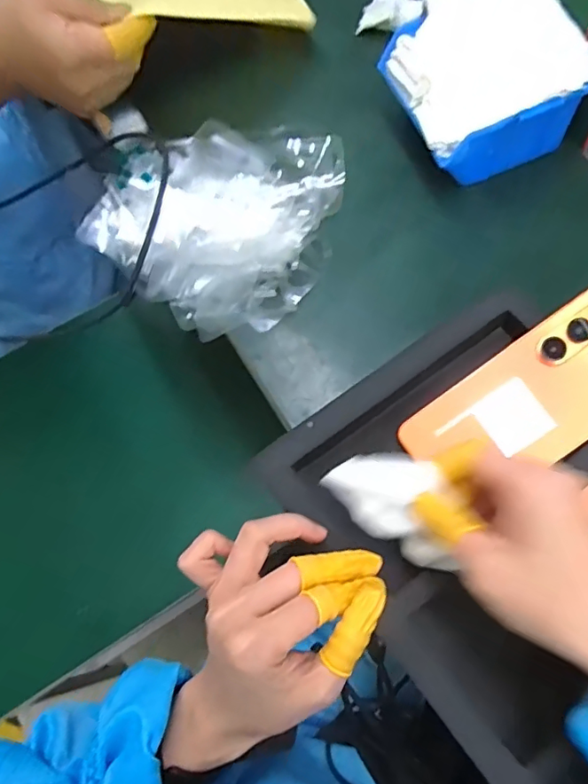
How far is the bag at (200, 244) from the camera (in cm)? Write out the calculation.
Opposite edges: (83, 218), (330, 217)
True span: about 20.6 cm
Span in the image = sqrt((330 - 83)^2 + (218 - 217)^2) = 247 px
Focal length: about 520 px
Distance = focal length * true span / span in the image = 520 * 20.6 / 247 = 43.4 cm
